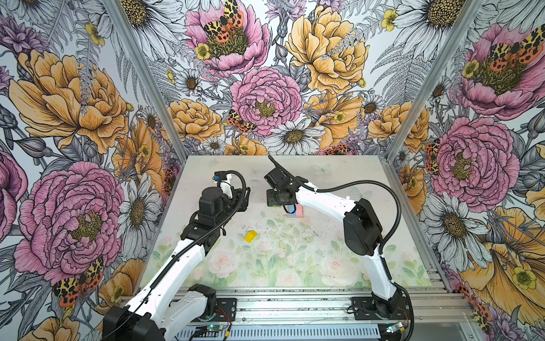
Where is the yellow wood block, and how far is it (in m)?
(252, 234), 0.919 m
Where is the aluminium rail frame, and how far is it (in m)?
(277, 304), 0.788 m
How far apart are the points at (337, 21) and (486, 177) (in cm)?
73.6
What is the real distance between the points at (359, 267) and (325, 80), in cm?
79.0
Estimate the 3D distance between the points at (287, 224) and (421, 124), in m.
0.784
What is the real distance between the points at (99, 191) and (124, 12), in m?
0.611
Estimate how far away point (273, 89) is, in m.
0.963
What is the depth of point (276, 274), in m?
0.833
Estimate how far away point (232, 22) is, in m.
0.774
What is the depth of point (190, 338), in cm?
70.0
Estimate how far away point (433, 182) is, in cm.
94.2
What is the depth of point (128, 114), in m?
0.803
